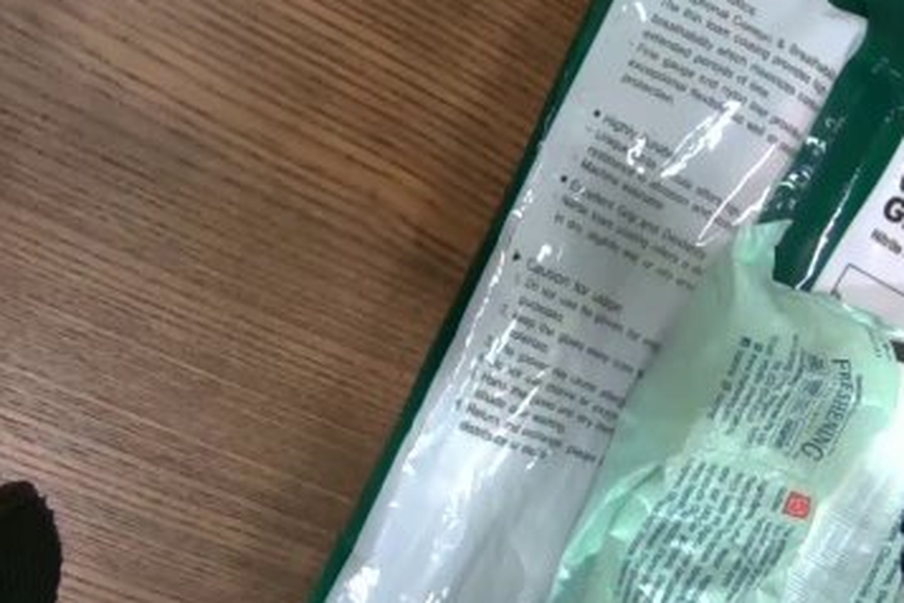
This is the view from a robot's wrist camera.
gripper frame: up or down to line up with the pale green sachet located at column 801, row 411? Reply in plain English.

You'd move down.

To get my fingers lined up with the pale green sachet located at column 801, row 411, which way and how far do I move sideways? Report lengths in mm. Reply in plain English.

From here, 58 millimeters right.

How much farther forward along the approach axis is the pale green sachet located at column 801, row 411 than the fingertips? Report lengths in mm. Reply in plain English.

49 millimeters more.

